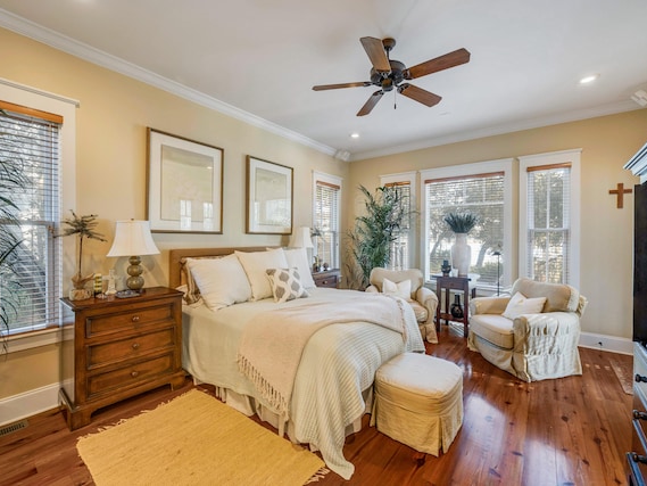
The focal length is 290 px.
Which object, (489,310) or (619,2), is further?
(489,310)

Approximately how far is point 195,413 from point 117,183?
6.89 feet

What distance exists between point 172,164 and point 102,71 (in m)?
0.91

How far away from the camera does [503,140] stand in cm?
409

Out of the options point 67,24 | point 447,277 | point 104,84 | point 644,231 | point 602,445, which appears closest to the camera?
point 644,231

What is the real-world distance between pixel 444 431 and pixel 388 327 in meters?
0.75

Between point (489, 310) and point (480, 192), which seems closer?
point (489, 310)

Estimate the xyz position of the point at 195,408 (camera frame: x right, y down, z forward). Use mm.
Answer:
(-1007, 1294, 2289)

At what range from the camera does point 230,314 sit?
246cm

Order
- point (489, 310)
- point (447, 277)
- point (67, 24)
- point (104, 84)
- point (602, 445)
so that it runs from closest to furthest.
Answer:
point (602, 445) → point (67, 24) → point (104, 84) → point (489, 310) → point (447, 277)

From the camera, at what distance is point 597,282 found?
11.4 ft

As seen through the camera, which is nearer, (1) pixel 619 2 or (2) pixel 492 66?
(1) pixel 619 2

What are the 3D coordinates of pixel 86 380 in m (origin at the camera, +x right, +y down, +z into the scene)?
(-1.68, 0.98, 2.08)

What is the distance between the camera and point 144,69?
2.77 meters

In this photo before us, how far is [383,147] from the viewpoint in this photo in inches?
201

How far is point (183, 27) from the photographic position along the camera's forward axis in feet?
7.23

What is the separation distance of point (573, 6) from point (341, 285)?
181 inches

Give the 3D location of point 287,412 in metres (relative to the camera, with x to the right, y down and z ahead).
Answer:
(-0.23, 1.10, 1.88)

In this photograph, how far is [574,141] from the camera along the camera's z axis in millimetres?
3587

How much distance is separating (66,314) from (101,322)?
0.48 metres

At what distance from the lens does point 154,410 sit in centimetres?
226

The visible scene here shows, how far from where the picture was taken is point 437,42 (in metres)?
2.31

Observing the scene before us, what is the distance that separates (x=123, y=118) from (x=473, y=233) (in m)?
4.57
